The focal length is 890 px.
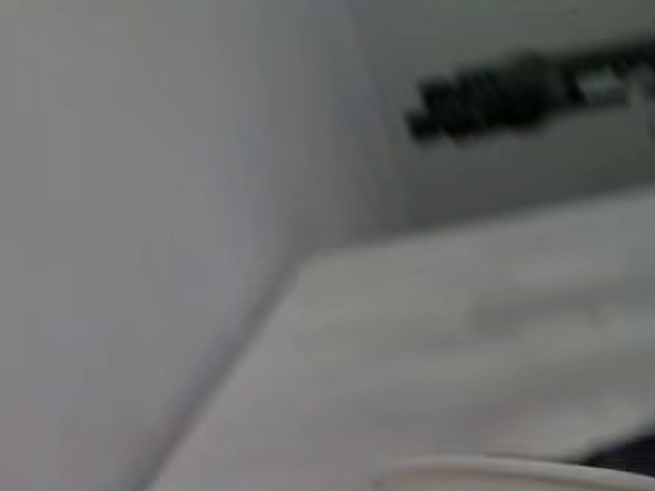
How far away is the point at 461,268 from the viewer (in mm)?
713

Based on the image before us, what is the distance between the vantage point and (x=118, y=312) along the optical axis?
61.3 centimetres

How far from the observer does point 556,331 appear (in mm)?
587

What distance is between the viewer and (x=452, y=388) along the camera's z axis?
56.7cm

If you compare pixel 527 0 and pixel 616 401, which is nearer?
pixel 616 401

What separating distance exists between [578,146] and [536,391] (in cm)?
48.6

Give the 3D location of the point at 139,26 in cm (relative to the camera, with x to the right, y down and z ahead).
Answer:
(-14.2, -16.5, 67.2)

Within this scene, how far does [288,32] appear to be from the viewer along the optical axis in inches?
35.33

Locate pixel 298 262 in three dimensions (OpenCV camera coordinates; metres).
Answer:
(-0.028, 0.017, 0.859)

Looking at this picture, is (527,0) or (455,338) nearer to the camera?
(455,338)

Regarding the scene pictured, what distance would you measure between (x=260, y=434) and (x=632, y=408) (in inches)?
9.26

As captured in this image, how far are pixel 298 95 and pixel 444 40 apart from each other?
0.595 feet

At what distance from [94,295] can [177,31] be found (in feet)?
0.801

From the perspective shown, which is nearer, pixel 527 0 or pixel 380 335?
pixel 380 335

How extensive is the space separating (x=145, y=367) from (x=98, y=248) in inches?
3.76

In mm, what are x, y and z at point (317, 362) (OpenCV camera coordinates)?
(-7, 86, 654)

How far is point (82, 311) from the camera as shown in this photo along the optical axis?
0.580m

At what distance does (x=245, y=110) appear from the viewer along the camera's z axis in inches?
31.81

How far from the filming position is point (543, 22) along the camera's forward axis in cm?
93.1

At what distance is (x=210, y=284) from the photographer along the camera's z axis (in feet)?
2.378

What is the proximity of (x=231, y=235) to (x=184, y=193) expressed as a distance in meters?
0.075
